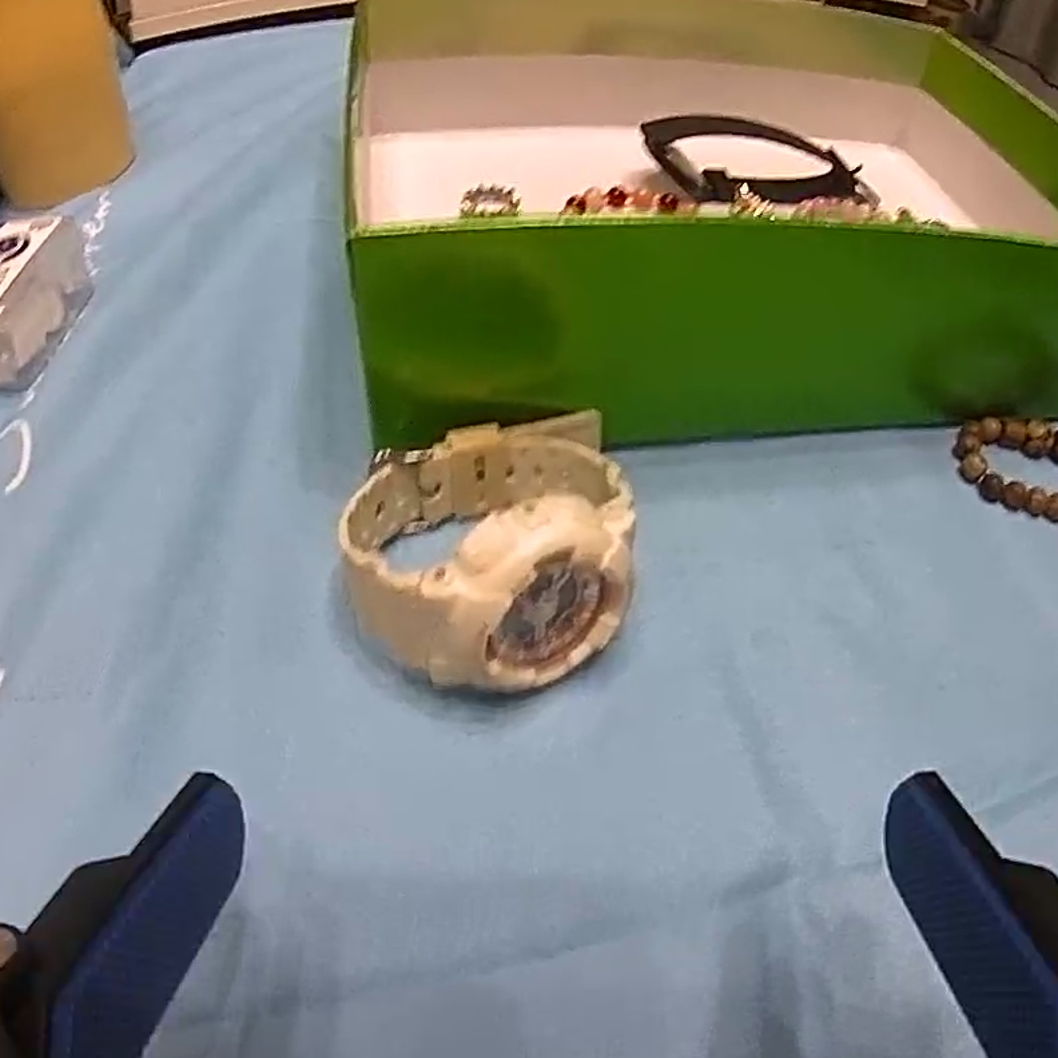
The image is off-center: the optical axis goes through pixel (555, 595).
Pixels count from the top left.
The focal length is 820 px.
Tell me the coordinates of the cream watch in the camera's frame of reference, where the axes are x right, y down, z forward, in millimetres.

[-5, 8, 155]

Measured from the camera, what are the coordinates of the yellow bottle along x right, y down, z forward? Please use millimetres.

[-217, -201, 252]

